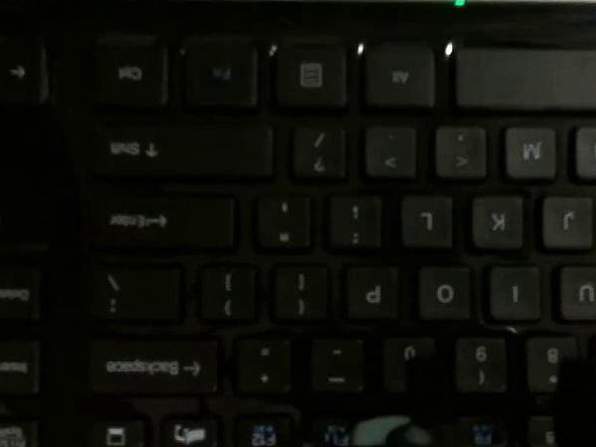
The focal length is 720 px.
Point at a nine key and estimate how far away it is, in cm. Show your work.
Position in the image: (482, 364)
Opposite edges: (481, 337), (481, 393)
Span in pixels = 393 - 337 = 56 px
True span: about 1.5 cm
Distance = focal length * true span / span in pixels = 720 * 1.5 / 56 = 19.3 cm
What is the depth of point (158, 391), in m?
0.19
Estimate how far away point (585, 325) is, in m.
0.19
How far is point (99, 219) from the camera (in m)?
0.19
